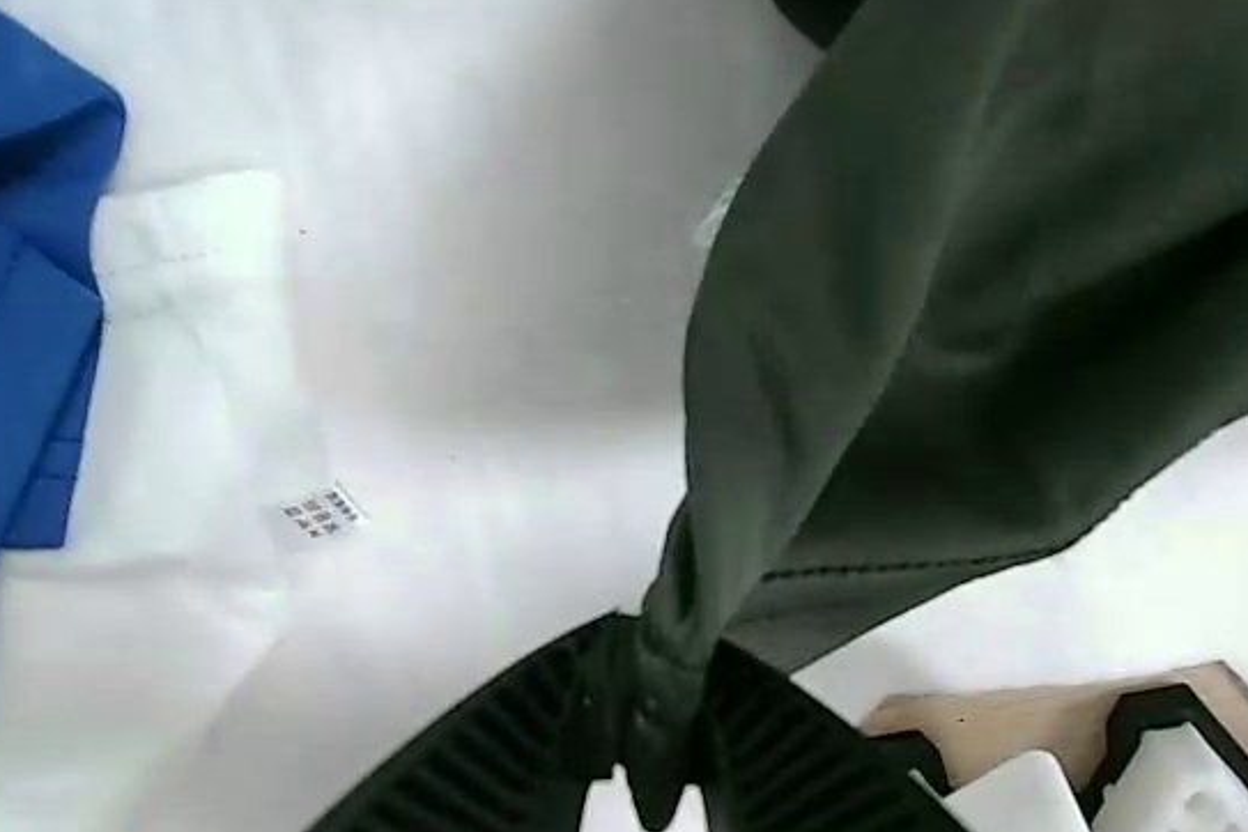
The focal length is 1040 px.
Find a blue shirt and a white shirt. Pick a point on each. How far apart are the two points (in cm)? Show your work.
Blue shirt: at (26, 205), depth ≈ 15.6 cm
White shirt: at (164, 504), depth ≈ 17.1 cm
Gap across the image ≈ 4.7 cm
Depth gap = 17.1 − 15.6 = 1.5 cm
Straight-line distance = √(gap across the image² + depth gap²) = √(4.7² + 1.5²) = 4.9 cm
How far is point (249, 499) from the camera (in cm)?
17.6
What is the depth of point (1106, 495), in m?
0.17
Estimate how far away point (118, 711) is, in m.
0.19
